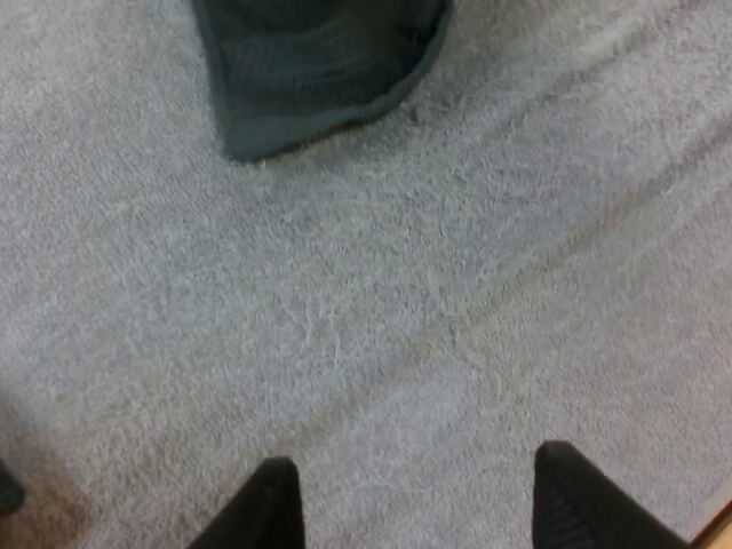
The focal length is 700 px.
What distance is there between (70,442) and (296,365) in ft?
0.30

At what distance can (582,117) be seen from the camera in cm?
34.2

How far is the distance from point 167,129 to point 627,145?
0.22m

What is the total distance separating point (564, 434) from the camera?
1.005 feet

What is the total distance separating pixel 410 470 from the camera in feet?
0.96

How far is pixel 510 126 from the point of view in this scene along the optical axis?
1.100ft

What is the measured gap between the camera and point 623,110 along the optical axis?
346 millimetres

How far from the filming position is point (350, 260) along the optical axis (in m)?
0.31

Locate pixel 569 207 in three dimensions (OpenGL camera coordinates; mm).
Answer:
(89, 37, -331)

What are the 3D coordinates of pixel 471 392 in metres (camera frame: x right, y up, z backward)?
(0.040, -0.046, -0.305)

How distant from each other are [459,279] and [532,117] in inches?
3.55

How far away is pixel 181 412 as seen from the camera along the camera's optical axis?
285mm

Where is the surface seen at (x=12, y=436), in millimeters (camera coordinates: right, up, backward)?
(-143, -58, -272)

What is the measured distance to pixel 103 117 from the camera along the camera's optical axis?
31.0cm

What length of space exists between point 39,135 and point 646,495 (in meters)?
0.31

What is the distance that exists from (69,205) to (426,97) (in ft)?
0.55

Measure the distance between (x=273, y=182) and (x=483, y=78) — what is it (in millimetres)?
114

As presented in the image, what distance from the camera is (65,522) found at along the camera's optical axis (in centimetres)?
26.7
